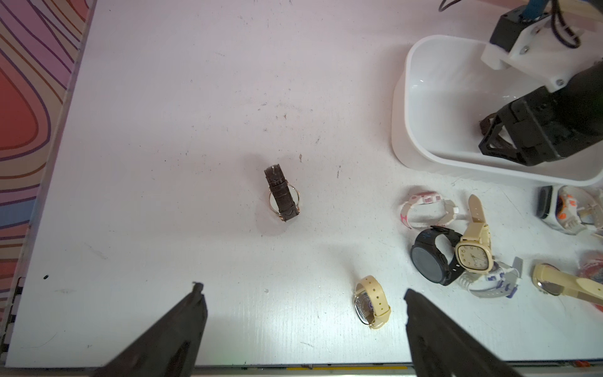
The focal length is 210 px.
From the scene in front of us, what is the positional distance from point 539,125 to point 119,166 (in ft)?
1.637

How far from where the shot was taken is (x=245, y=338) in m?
0.246

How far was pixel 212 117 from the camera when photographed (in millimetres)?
300

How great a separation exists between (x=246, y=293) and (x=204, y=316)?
172 millimetres

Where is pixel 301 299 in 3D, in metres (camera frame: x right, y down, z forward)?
(-0.001, 0.130, 0.256)

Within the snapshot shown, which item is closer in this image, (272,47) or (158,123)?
(158,123)

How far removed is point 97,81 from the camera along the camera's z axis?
30.6 cm

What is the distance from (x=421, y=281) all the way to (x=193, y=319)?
0.272 metres

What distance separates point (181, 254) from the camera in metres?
0.262

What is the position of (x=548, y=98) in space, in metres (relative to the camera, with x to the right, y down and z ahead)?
(0.256, -0.084, 0.218)

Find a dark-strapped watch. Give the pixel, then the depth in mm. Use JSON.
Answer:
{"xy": [282, 195], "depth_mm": 227}

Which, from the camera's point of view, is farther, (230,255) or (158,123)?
(158,123)

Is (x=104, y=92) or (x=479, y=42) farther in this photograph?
(x=104, y=92)

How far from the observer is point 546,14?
0.667 ft

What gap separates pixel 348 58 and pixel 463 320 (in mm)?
373

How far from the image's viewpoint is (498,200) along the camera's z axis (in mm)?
293

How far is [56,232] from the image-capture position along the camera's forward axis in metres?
0.261

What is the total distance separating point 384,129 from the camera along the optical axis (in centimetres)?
30.7
